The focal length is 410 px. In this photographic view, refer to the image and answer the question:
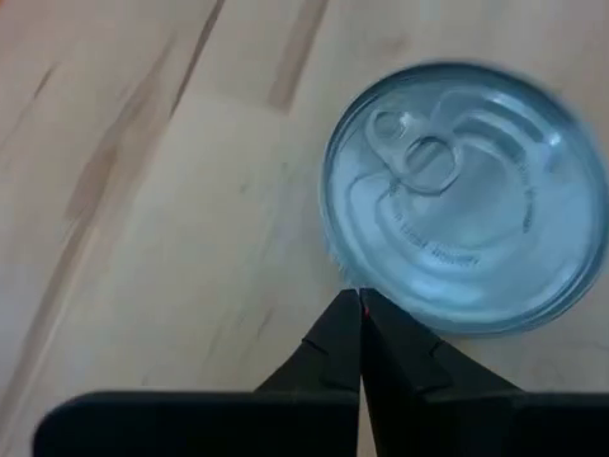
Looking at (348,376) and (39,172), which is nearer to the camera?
(348,376)

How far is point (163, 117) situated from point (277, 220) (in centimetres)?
6.2

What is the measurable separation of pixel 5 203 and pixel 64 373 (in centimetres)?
6.7

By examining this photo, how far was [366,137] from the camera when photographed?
131 mm

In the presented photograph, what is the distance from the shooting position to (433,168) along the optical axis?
12.9 cm

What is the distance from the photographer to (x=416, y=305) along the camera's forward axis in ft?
0.392

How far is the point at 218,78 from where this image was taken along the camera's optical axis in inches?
6.62

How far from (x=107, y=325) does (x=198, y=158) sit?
6.7cm

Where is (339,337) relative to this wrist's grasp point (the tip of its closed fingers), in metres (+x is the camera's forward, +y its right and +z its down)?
(-0.033, -0.008, 0.000)

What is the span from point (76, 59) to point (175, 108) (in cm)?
4.9

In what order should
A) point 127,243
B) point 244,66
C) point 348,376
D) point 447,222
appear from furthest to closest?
point 244,66, point 127,243, point 447,222, point 348,376

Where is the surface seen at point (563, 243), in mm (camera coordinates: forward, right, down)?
(119, 77, 4)

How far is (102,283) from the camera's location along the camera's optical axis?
0.145 meters

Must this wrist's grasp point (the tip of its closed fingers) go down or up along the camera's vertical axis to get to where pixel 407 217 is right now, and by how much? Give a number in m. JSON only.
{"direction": "up", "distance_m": 0.023}

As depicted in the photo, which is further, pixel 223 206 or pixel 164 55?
pixel 164 55

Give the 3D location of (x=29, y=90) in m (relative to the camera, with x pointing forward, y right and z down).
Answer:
(0.168, -0.110, -0.055)

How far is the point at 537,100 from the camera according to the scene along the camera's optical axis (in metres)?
0.124

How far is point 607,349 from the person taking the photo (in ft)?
0.438

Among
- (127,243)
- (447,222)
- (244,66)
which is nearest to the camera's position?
(447,222)

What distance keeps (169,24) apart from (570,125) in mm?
159

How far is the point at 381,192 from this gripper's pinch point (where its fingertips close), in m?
0.038

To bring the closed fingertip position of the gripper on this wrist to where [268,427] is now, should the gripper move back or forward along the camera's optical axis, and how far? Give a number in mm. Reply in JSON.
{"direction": "back", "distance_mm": 73}

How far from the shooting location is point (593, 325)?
0.136m

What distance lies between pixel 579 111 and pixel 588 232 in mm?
71

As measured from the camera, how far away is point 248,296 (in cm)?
14.2

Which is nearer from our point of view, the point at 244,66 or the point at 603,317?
the point at 603,317

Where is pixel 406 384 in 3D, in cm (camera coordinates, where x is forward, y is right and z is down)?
(6.4, 1.6, 2.5)
